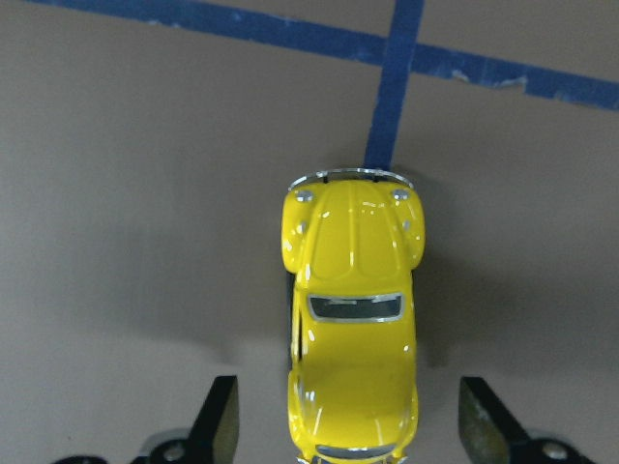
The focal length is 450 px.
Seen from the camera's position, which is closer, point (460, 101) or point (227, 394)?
point (227, 394)

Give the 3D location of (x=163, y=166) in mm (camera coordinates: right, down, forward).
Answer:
(-53, -23, 159)

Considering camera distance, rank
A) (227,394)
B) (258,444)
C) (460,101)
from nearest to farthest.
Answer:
(227,394)
(460,101)
(258,444)

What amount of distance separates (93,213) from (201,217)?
0.039 metres

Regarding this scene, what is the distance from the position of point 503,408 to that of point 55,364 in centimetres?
15.8

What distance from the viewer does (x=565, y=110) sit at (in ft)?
0.518

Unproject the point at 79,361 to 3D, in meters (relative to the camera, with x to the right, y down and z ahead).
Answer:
(-0.089, 0.050, 0.170)

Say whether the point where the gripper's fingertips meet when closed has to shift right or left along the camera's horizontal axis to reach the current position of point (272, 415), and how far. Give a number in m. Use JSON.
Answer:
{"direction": "left", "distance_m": 0.028}

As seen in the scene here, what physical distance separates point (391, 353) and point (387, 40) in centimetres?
10.4

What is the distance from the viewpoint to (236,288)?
167mm

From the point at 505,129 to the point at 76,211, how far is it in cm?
15.6

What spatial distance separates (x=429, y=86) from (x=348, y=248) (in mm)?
66

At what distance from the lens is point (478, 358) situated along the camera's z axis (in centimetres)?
17.4

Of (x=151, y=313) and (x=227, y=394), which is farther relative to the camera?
(x=151, y=313)

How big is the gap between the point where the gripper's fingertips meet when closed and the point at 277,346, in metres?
0.031

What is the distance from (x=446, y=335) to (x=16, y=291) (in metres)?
0.162

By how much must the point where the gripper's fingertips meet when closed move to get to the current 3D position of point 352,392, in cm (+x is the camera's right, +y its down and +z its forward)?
(0.0, -1.0, -2.7)

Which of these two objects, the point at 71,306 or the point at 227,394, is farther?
the point at 71,306

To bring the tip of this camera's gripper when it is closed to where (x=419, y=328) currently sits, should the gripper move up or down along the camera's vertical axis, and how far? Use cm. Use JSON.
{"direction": "up", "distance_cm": 2.1}

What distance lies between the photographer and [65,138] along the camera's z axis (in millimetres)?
156

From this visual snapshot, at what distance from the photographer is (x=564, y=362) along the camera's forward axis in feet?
0.573

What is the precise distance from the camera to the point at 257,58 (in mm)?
153

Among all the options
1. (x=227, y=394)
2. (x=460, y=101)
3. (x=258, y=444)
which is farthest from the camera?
(x=258, y=444)

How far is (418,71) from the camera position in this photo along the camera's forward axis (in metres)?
0.155

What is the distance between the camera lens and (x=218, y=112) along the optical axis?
0.156 meters

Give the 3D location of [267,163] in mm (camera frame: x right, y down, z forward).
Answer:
(-17, -24, 159)

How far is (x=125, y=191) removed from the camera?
0.525 feet
